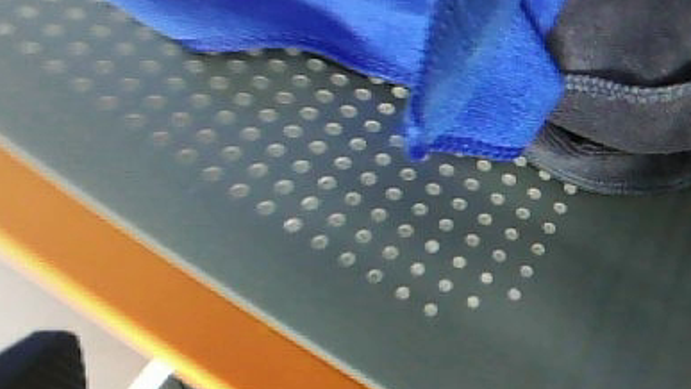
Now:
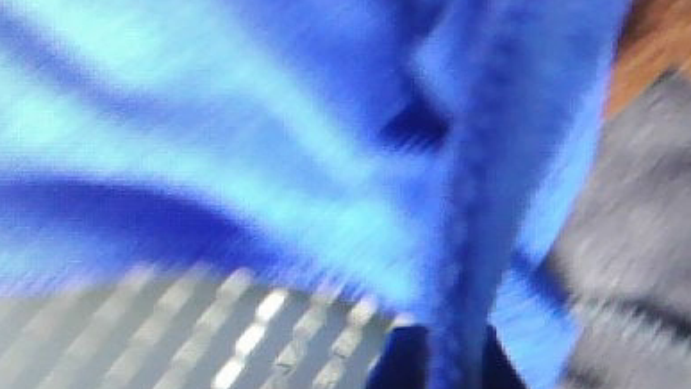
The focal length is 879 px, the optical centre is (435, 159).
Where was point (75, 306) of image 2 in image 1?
[243, 72]
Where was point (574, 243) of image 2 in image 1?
[566, 30]
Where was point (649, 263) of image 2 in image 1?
[611, 39]
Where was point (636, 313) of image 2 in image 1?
[602, 76]
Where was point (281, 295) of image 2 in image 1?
[371, 87]
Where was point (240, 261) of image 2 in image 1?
[348, 54]
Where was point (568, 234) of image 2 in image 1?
[562, 26]
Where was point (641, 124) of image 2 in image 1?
out of view
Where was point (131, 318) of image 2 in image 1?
[276, 85]
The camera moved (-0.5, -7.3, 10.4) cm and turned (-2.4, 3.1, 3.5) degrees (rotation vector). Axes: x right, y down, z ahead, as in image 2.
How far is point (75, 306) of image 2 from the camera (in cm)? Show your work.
In image 1: (243, 72)
Lens distortion: small
Without the rotation = (243, 72) rotated by (2.4, -3.1, -3.5) degrees = (185, 47)
Shift in y = 47 − 306 = -259 px
Pixels from centre = 47 − 159 = -112 px
Depth = (focal length × move down − pixels from centre × move ahead) ÷ shift = (879 × (-7.3) − (-112) × 10.4) ÷ (-259) = (-6416.7 − (-1164.8)) ÷ (-259) = -5251.9 ÷ (-259) = 20.3 cm
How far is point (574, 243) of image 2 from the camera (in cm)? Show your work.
In image 1: (566, 30)
Lens distortion: small
Without the rotation = (566, 30) rotated by (2.4, -3.1, -3.5) degrees = (509, -13)
Shift in y = -13 − 243 = -256 px
Pixels from centre = -13 − 159 = -172 px
Depth = (focal length × move down − pixels from centre × move ahead) ÷ shift = (879 × (-7.3) − (-172) × 10.4) ÷ (-256) = (-6416.7 − (-1788.8)) ÷ (-256) = -4627.9 ÷ (-256) = 18.1 cm
